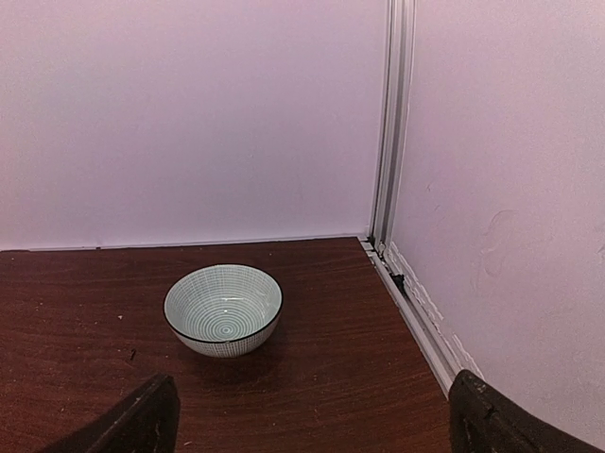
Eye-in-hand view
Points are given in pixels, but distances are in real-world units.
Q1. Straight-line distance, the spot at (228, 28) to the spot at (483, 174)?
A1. Measured point to point, the spot at (228, 28) and the spot at (483, 174) are 36.8 cm apart.

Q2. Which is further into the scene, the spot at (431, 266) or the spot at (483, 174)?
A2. Looking at the spot at (431, 266) and the spot at (483, 174), the one further back is the spot at (431, 266).

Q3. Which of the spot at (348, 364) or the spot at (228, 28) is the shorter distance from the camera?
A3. Between the spot at (348, 364) and the spot at (228, 28), the one more in the foreground is the spot at (348, 364).

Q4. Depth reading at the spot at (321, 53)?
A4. Seen from the camera, the spot at (321, 53) lies at a depth of 40.5 cm.

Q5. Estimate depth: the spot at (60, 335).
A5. The spot at (60, 335) is at a depth of 27.9 cm.

